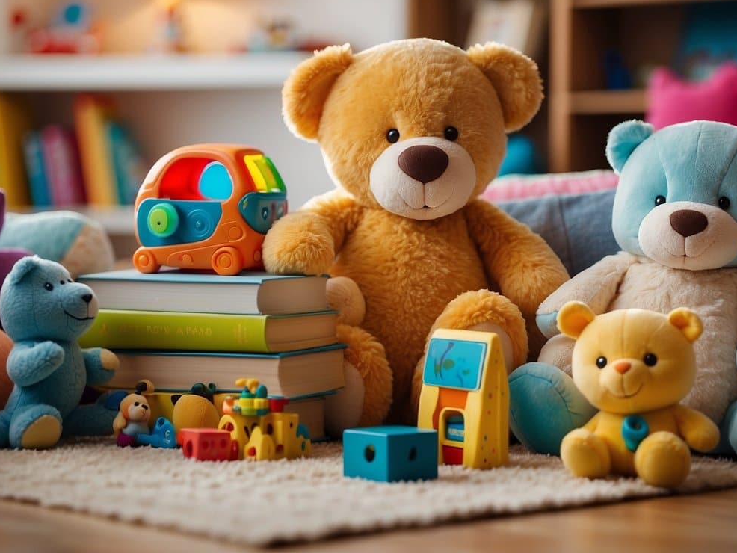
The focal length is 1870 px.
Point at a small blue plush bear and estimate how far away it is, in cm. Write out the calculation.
Position in the image: (42, 365)
Opposite edges: (22, 447), (66, 269)
Apparent span = sqrt((66 - 22)^2 + (447 - 269)^2) = 183 px
Actual span: about 17.1 cm
Distance = focal length * actual span / apparent span = 1870 * 17.1 / 183 = 174.7 cm
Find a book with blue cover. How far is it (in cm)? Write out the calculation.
Position in the image: (208, 292)
Opposite edges: (78, 279), (325, 296)
Apparent span = sqrt((325 - 78)^2 + (296 - 279)^2) = 248 px
Actual span: about 23.4 cm
Distance = focal length * actual span / apparent span = 1870 * 23.4 / 248 = 176.4 cm
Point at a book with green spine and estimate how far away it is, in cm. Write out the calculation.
Position in the image: (209, 331)
Opposite edges: (87, 331), (335, 332)
Apparent span = sqrt((335 - 87)^2 + (332 - 331)^2) = 248 px
Actual span: about 23.5 cm
Distance = focal length * actual span / apparent span = 1870 * 23.5 / 248 = 177.2 cm
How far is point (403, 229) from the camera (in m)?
1.853
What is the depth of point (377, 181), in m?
1.825
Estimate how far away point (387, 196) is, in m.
1.823
